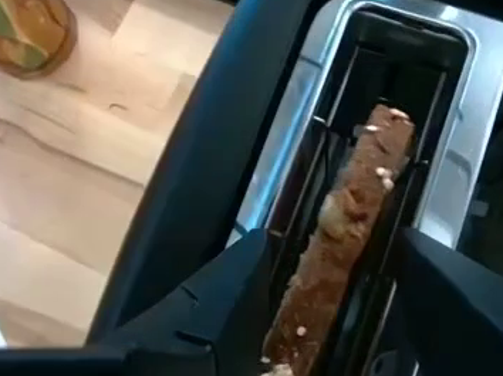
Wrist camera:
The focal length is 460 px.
Say the depth of the brown toast. I need it in cm.
=> 11 centimetres
